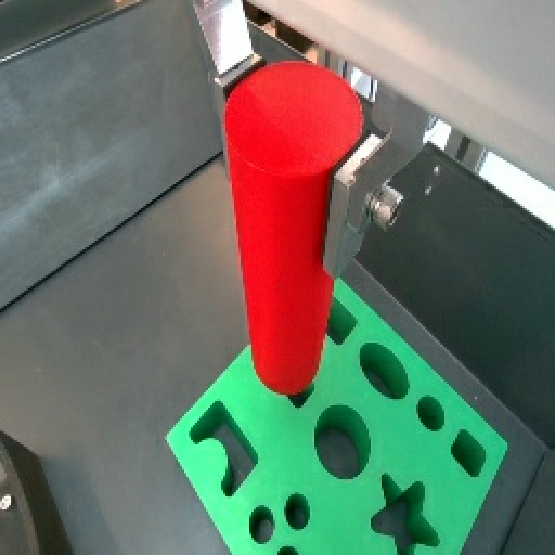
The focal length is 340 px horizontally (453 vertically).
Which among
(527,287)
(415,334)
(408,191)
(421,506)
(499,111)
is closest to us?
(499,111)

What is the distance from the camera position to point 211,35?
0.403 ft

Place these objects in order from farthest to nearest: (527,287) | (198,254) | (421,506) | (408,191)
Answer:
1. (198,254)
2. (408,191)
3. (527,287)
4. (421,506)

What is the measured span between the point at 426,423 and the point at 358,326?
0.337 feet

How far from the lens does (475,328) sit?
37.2cm

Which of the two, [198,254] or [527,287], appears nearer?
[527,287]

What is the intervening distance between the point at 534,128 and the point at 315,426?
0.291m

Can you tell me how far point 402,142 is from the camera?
0.097 m

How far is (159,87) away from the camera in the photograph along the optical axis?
531 mm

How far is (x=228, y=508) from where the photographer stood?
0.948 feet

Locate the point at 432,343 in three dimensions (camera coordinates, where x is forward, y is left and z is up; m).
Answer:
(0.413, -0.198, -0.061)

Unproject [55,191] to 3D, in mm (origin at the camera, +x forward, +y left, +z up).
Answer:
(466, 301, 89)

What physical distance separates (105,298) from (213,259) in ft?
0.486

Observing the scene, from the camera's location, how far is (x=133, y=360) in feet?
1.333

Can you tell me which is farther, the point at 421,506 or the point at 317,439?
the point at 317,439

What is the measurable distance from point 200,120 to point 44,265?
0.943 ft

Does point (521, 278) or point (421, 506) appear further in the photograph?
point (521, 278)

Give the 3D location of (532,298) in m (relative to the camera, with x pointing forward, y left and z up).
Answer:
(0.316, -0.246, -0.015)

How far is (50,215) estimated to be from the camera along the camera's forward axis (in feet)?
1.521

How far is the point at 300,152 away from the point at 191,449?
0.868 ft

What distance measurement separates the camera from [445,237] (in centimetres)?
36.0

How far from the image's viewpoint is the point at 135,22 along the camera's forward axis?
0.502 meters

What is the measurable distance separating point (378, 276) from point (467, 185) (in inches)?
5.99
